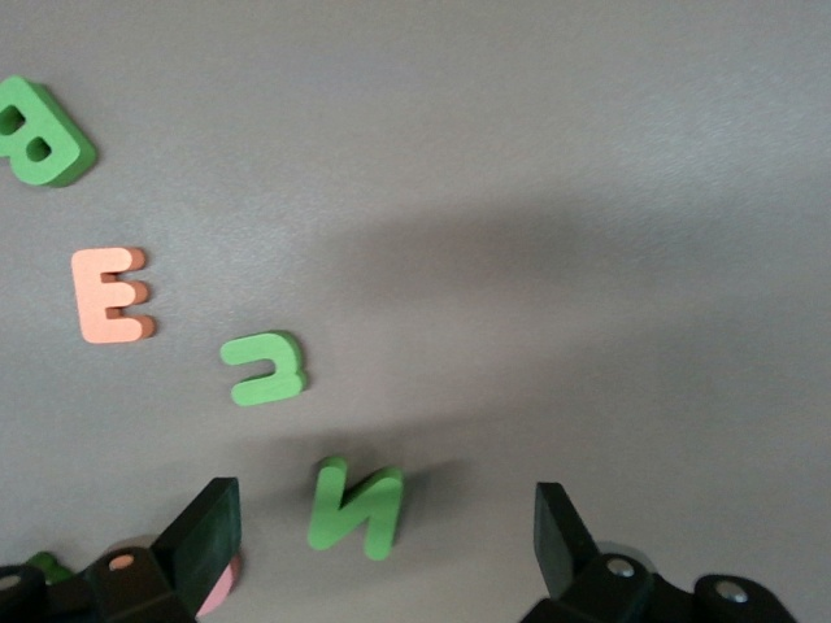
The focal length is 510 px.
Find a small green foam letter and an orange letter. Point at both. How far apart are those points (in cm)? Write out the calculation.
Small green foam letter: at (373, 502), depth ≈ 17.6 cm
Orange letter: at (99, 292), depth ≈ 16.4 cm
Gap across the image ≈ 11.5 cm
Depth gap = 17.6 - 16.4 = 1.2 cm
Distance = sqrt(gap across the image^2 + depth gap^2) = sqrt(11.5^2 + 1.2^2) = 11.6 cm
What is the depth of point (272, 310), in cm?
17.3
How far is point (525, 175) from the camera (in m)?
0.169
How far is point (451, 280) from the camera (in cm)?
17.3
